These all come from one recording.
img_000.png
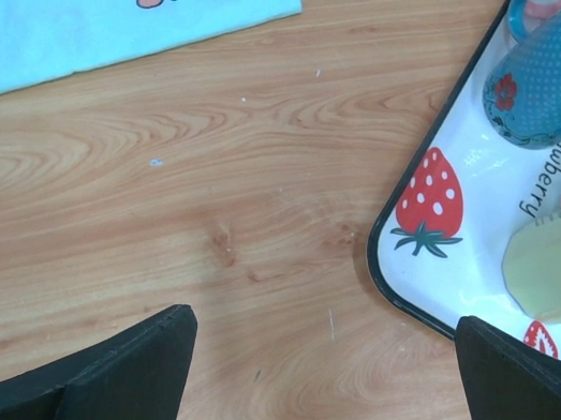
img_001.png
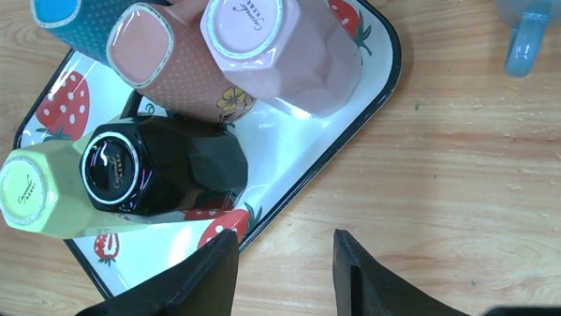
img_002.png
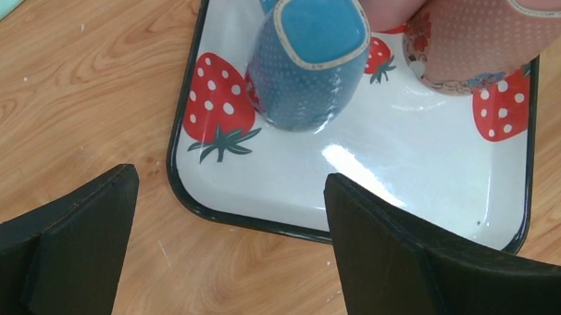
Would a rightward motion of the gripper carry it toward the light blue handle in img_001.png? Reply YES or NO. YES
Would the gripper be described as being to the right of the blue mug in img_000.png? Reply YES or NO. NO
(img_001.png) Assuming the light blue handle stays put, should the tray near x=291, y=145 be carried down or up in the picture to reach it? up
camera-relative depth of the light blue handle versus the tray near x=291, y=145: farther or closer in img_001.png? closer
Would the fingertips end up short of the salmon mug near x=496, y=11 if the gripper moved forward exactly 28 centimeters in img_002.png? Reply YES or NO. NO
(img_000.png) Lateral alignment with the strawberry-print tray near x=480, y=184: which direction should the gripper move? right
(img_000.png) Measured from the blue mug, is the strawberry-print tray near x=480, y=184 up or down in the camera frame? down
